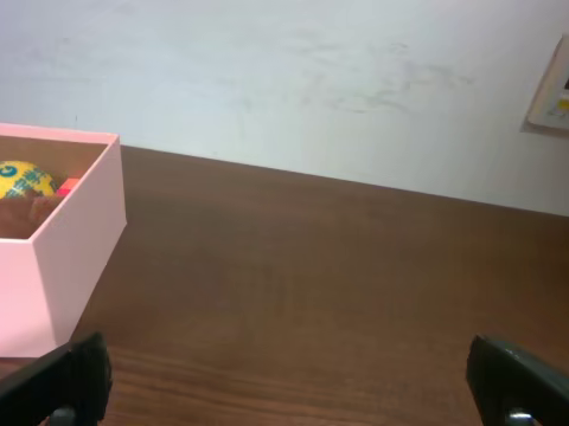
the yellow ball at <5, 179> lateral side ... left
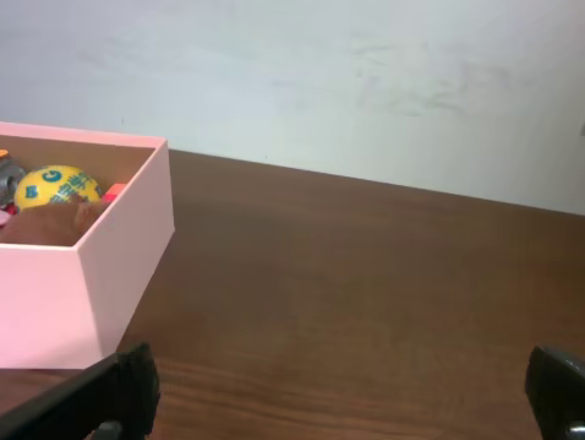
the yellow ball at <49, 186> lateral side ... left
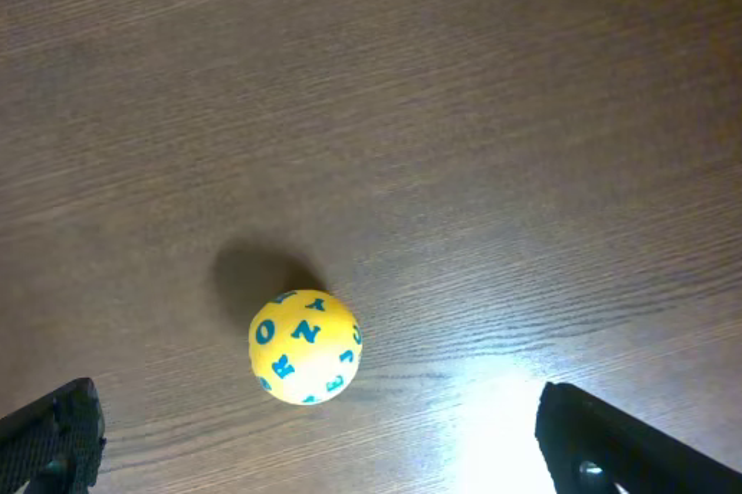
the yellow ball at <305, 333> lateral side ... left
